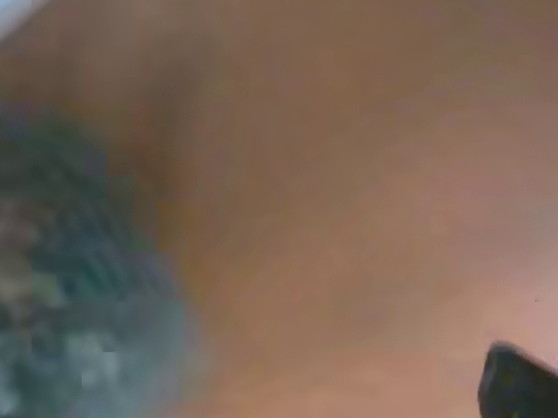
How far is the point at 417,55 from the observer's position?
333 mm

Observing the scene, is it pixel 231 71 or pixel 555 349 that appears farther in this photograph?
pixel 231 71

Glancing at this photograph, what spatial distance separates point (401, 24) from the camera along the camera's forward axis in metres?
0.335

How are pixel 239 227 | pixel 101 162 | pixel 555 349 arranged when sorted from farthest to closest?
1. pixel 101 162
2. pixel 239 227
3. pixel 555 349

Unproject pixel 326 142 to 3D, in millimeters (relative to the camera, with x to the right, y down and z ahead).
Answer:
(31, -45, 348)

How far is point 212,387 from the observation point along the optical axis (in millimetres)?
369

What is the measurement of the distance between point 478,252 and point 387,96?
112mm

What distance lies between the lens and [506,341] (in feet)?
1.044

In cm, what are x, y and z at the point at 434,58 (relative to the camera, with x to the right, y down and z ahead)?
(9.8, -9.6, 33.0)

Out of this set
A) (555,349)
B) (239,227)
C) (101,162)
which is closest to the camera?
(555,349)

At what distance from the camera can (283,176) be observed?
1.168 feet

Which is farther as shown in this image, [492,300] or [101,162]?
[101,162]

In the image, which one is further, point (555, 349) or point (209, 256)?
point (209, 256)

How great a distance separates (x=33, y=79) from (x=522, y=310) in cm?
40.6

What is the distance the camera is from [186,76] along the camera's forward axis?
0.378 meters

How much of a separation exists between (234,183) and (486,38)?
187mm

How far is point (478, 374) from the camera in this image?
32.2 cm

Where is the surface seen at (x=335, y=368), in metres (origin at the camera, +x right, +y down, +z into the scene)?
(0.036, 0.104, 0.346)

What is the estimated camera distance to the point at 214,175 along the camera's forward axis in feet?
1.216

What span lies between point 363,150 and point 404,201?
42 mm

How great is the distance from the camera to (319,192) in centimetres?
34.9

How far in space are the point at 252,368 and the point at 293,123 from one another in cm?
17.3

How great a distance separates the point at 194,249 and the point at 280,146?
0.098 meters
